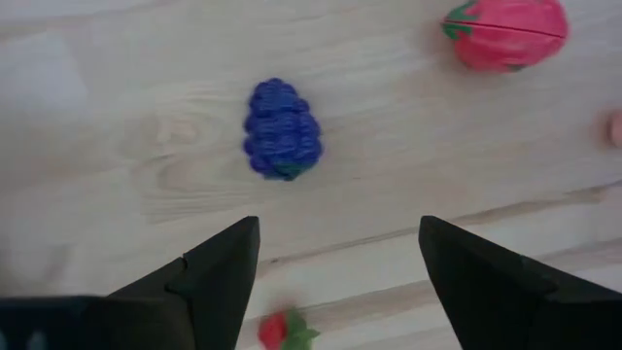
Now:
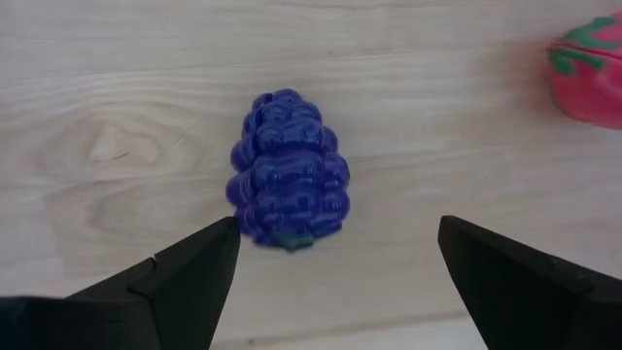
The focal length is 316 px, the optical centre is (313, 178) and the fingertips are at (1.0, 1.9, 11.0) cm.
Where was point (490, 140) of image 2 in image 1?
[423, 94]
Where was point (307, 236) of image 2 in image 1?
[296, 166]
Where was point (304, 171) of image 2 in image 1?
[287, 124]
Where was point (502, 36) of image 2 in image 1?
[418, 20]
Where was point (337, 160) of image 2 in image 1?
[308, 116]
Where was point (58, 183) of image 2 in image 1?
[137, 161]
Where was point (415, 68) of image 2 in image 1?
[361, 50]
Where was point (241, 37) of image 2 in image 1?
[242, 48]
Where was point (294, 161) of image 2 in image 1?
[281, 119]
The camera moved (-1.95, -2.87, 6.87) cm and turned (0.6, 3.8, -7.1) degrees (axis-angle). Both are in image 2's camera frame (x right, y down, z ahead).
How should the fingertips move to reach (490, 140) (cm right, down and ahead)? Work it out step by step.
Same point in image 1: (423, 94)
Lens distortion: small
With the camera's turn undone = (423, 94) rotated by (-0.6, -3.8, 7.1) degrees = (409, 112)
Disparity in x = 409 - 490 = -81 px
Pixels from centre = 409 - 313 = 96 px
Depth = (focal length · move right - pixels from centre · move ahead) / disparity = (316 · (-1.95) - 96 · 6.87) / (-81) = (-616.2 - 659.52) / (-81) = -1275.72 / (-81) = 15.7 cm
Right of the camera = (x - centre x) · depth / focal length = (490 - 313) · 15.7 / 316 = 8.8 cm
Down from the camera = (y - centre y) · depth / focal length = (140 - 178) · 15.7 / 316 = -1.9 cm
Offset = (right, down, depth) - fingertips = (8.8, -1.9, 15.7) - (1.0, 1.9, 11.0) = (7.8, -3.8, 4.7) cm
Between the fingers? no
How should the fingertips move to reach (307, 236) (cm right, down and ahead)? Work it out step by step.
Same point in image 1: (296, 166)
Lens distortion: small
With the camera's turn undone = (296, 166) rotated by (-0.6, -3.8, 7.1) degrees = (276, 166)
Disparity in y = 166 - 236 = -70 px
Pixels from centre = 166 - 178 = -12 px
Depth = (focal length · move down - pixels from centre · move ahead) / disparity = (316 · (-2.87) - (-12) · 6.87) / (-70) = (-906.92 - (-82.44)) / (-70) = -824.48 / (-70) = 11.8 cm
Right of the camera = (x - centre x) · depth / focal length = (307 - 313) · 11.8 / 316 = -0.2 cm
Down from the camera = (y - centre y) · depth / focal length = (236 - 178) · 11.8 / 316 = 2.2 cm
Offset = (right, down, depth) - fingertips = (-0.2, 2.2, 11.8) - (1.0, 1.9, 11.0) = (-1.2, 0.3, 0.8) cm
Between the fingers? maybe
